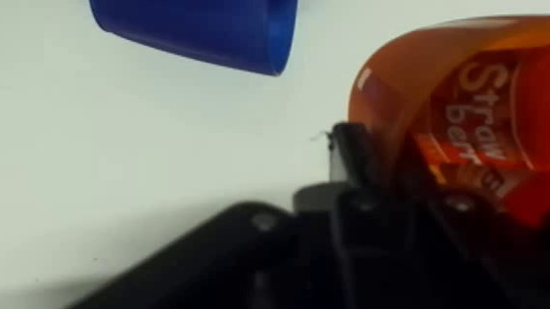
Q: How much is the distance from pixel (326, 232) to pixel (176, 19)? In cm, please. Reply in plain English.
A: Measured in 3D, the distance from pixel (326, 232) to pixel (176, 19) is 17.3 cm.
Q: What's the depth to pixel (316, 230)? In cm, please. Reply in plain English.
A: In camera coordinates, pixel (316, 230) has a depth of 13.0 cm.
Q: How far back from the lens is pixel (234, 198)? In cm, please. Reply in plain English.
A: Along the camera's viewing axis, pixel (234, 198) is 38.4 cm out.
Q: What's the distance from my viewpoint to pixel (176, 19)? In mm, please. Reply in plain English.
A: The camera sees pixel (176, 19) at a depth of 281 mm.
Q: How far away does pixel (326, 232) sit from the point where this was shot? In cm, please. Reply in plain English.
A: Along the camera's viewing axis, pixel (326, 232) is 12.9 cm out.
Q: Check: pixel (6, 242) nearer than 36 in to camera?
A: Yes.
